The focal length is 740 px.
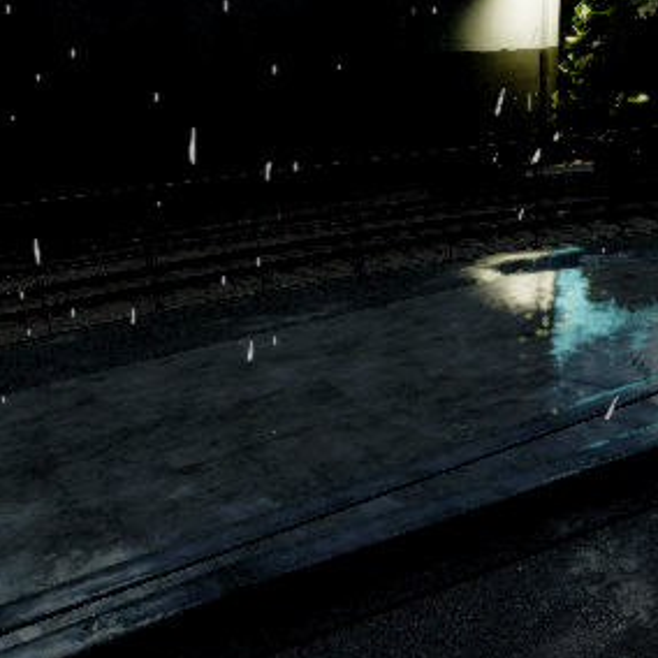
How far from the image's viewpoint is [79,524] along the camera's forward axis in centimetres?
564

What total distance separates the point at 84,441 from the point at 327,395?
2.56 m

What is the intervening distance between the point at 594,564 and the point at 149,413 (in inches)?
193

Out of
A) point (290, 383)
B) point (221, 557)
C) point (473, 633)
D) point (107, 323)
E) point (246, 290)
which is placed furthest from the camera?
point (246, 290)

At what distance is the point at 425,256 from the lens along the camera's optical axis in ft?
52.8

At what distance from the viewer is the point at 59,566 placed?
5.05m

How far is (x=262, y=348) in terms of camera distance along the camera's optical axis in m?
10.0

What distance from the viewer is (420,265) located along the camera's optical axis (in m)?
15.2

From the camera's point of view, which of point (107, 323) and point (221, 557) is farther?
point (107, 323)

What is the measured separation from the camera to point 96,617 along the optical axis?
14.4 feet

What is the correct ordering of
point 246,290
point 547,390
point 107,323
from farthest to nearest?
point 246,290, point 107,323, point 547,390

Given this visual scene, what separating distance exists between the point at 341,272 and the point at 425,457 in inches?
370

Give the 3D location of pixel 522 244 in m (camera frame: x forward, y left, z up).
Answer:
(16.50, -4.15, 1.70)

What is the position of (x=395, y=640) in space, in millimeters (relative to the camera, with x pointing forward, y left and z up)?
(4312, -407, -1923)

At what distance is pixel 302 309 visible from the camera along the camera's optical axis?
12790mm

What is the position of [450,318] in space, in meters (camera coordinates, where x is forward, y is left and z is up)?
(10.60, -1.71, 0.08)

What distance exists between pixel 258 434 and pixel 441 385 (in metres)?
2.10

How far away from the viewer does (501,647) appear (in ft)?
13.6

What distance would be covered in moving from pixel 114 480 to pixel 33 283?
12.2 metres

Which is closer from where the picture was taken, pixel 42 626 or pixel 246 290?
pixel 42 626

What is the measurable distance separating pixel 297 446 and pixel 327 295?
7.11 meters

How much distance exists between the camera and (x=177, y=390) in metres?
8.66
